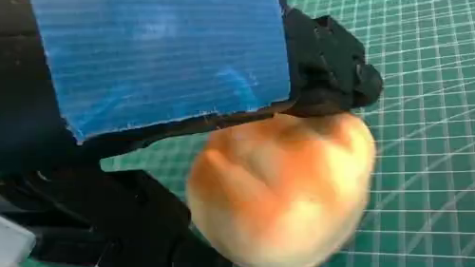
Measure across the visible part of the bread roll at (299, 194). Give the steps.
Real size ≈ 6.6 cm
Edges: (187, 196), (368, 194)
Size in pixels = √((368 - 187)² + (196 - 194)²) = 181 px
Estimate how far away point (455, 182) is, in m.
0.152
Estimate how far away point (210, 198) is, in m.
0.131
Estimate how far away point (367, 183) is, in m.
0.137
